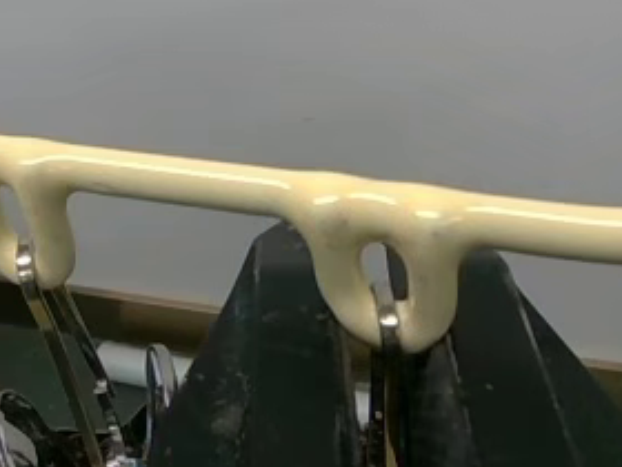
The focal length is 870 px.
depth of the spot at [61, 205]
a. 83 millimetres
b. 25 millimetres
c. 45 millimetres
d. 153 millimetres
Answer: a
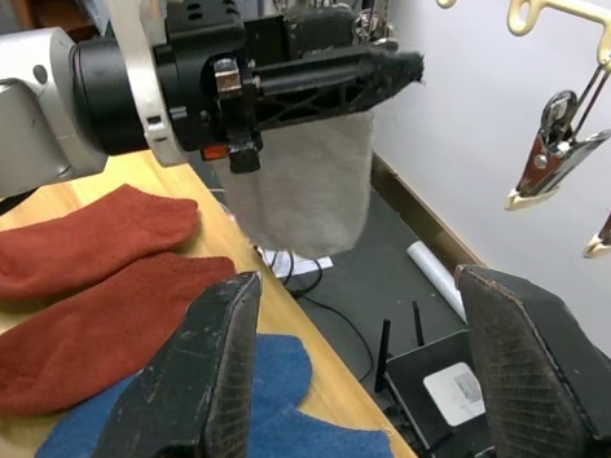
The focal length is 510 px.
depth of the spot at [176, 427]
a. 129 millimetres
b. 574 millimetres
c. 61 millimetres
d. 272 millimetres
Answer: c
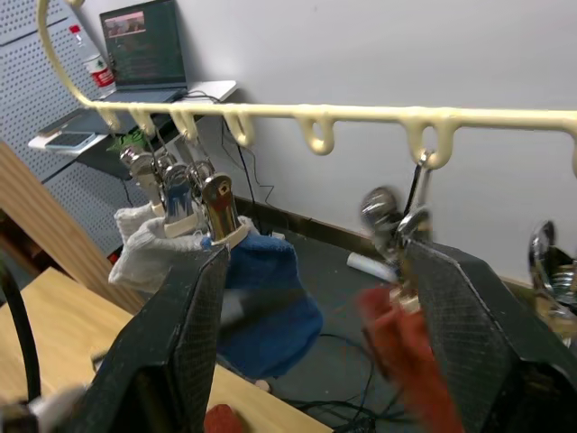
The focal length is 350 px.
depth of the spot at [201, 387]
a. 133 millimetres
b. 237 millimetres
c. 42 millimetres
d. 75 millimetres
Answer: d
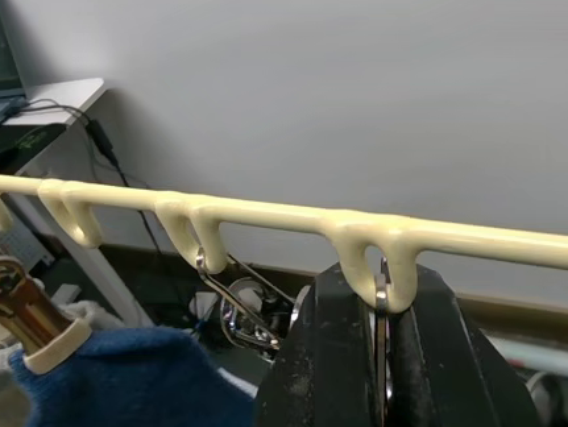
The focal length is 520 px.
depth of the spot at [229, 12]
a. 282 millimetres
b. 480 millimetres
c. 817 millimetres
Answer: c
